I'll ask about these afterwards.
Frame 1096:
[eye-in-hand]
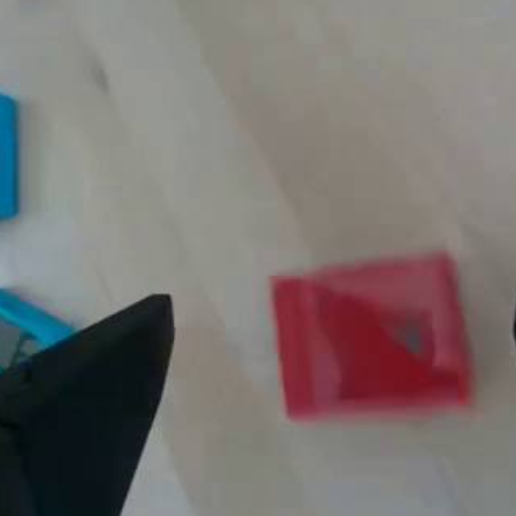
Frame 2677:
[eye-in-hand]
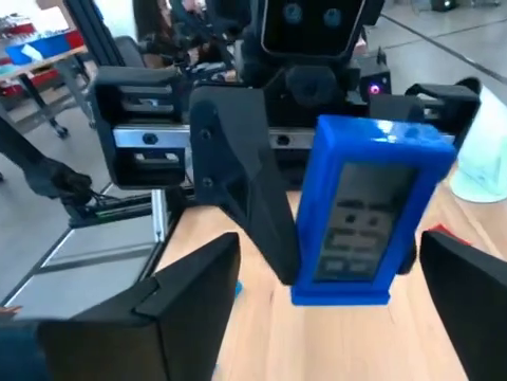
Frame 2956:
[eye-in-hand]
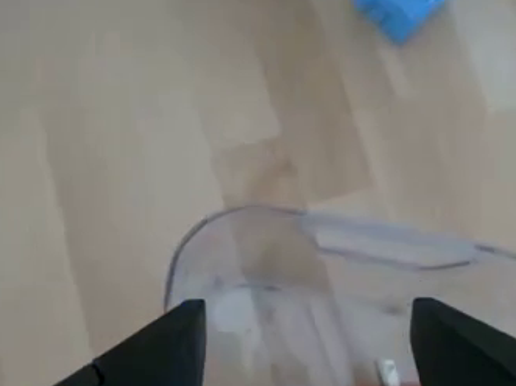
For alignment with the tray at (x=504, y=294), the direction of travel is right.
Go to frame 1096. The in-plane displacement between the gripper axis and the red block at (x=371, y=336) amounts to 0 in right and 1 in down.
